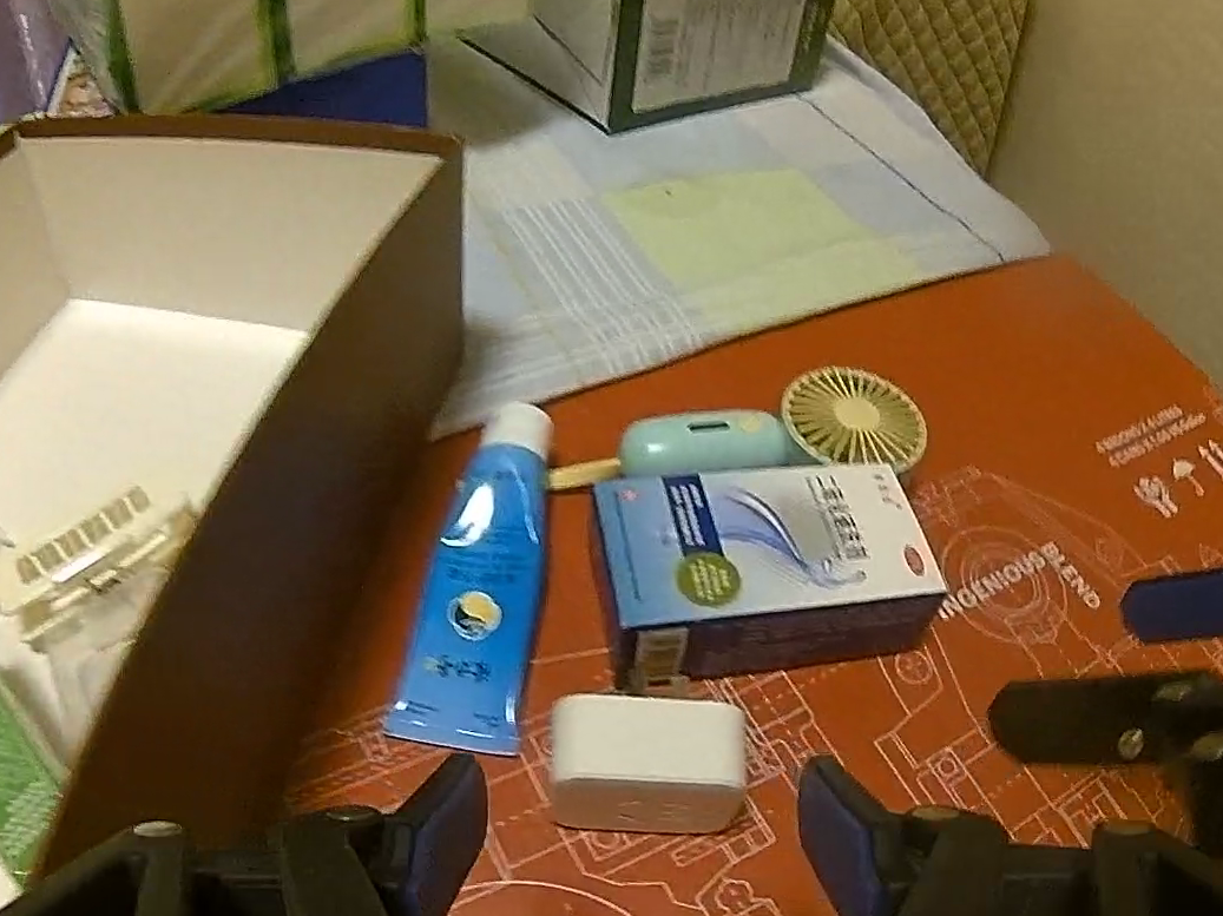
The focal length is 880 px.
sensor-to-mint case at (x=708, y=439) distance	346 mm
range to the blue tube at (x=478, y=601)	314 mm
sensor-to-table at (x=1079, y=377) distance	452 mm
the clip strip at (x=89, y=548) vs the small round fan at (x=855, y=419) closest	the clip strip
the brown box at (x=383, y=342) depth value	285 mm
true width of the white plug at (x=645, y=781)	57 mm
